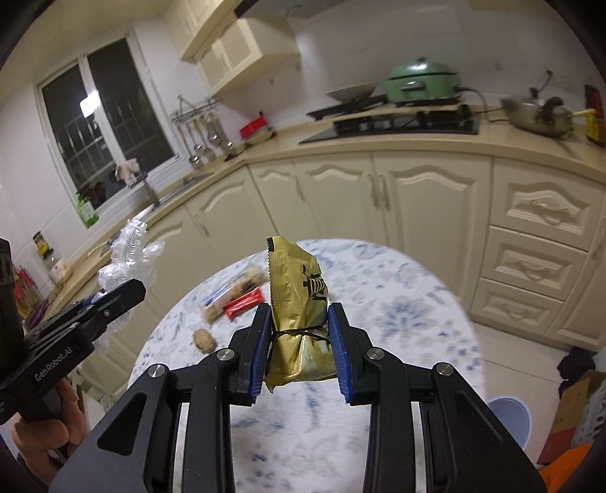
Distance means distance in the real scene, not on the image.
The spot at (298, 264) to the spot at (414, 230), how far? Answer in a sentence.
The spot at (298, 264) and the spot at (414, 230) are 30.9 in apart.

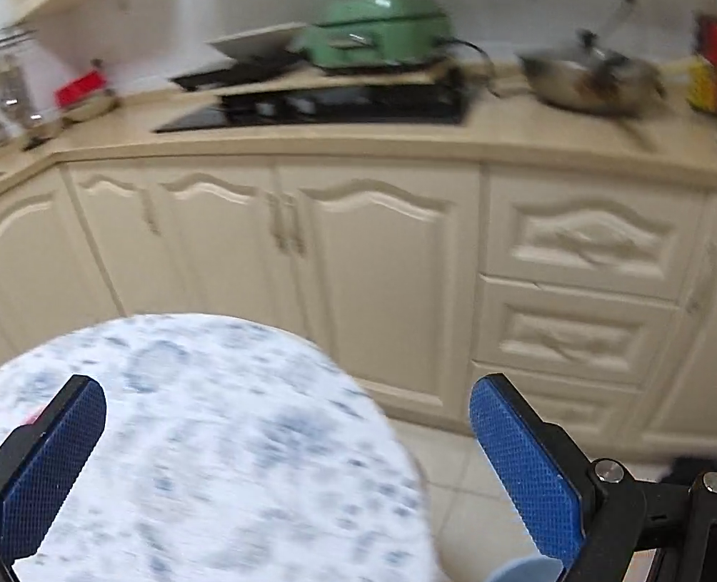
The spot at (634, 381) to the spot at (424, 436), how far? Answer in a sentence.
The spot at (634, 381) and the spot at (424, 436) are 22.5 in apart.

